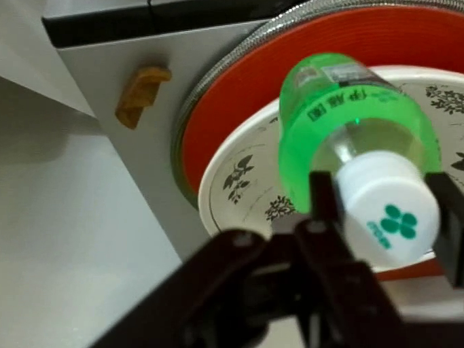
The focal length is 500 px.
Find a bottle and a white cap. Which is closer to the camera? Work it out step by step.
Bottle: at (358, 133), depth: about 18.6 cm
White cap: at (390, 206), depth: about 15.5 cm
Depths: 15.5 < 18.6
Closer: white cap
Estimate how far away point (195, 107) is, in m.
0.456
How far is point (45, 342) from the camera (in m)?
0.736
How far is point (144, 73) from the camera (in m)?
0.417
